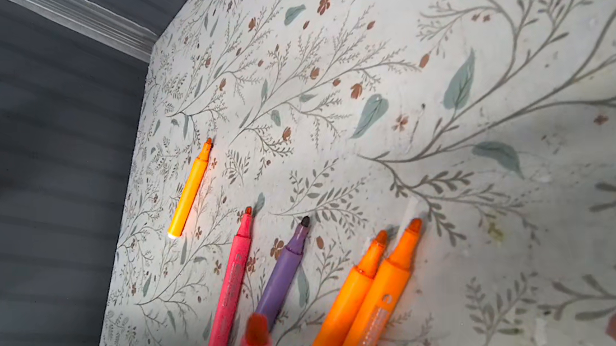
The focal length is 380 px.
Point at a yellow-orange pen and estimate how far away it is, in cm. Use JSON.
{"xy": [190, 189], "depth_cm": 44.3}
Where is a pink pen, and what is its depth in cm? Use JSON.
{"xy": [234, 281], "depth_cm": 32.6}
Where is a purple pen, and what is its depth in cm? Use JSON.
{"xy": [284, 270], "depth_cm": 27.3}
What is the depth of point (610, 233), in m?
0.142
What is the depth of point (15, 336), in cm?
59.6
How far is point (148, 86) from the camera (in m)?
0.740
